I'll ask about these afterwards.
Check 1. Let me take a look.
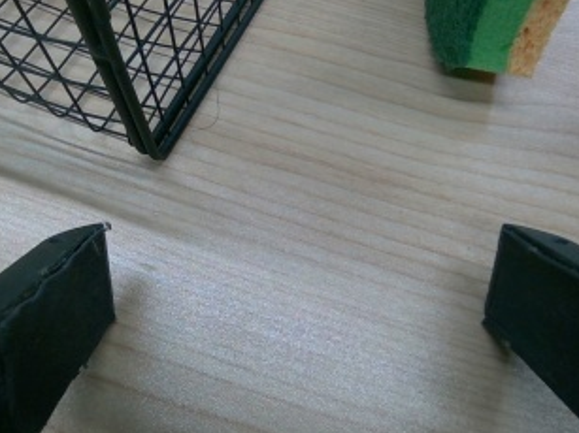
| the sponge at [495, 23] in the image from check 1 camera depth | 11 centimeters |
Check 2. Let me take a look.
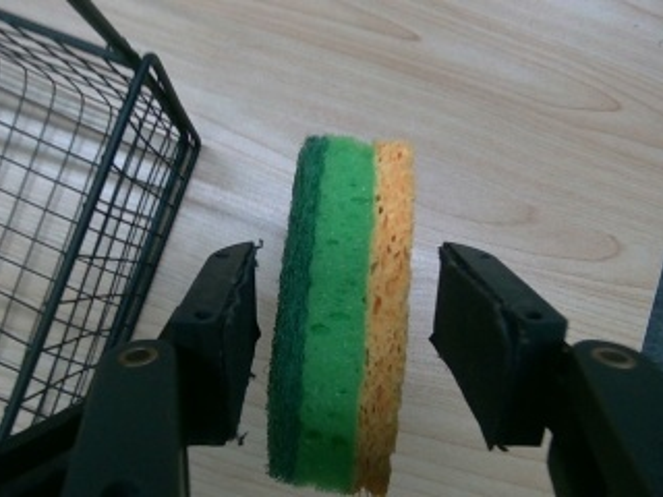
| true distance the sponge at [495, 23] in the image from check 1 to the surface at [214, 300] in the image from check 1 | 11 centimeters |
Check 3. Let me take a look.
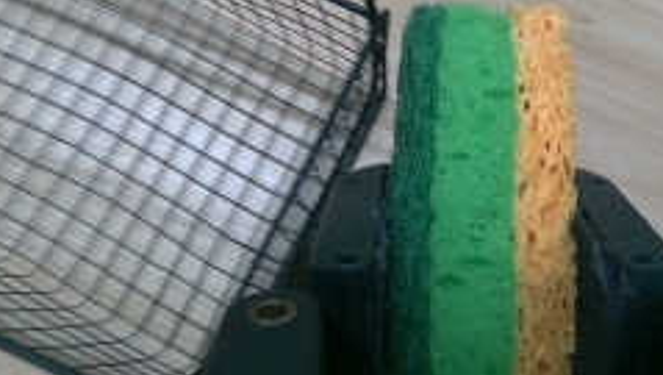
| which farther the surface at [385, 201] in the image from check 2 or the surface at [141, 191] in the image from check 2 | The surface at [141, 191] in the image from check 2 |
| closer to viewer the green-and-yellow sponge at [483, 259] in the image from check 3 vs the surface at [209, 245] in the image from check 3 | The green-and-yellow sponge at [483, 259] in the image from check 3 |
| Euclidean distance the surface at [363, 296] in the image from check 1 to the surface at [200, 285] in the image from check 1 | 4 centimeters |
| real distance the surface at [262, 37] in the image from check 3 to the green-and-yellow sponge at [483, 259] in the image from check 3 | 23 centimeters |
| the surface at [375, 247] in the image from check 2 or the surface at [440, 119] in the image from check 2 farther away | The surface at [440, 119] in the image from check 2 |
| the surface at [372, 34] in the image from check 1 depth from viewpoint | 14 centimeters |
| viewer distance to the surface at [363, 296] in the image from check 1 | 10 centimeters |
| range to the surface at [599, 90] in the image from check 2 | 21 centimeters |
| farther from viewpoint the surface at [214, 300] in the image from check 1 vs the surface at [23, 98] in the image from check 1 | The surface at [23, 98] in the image from check 1 |
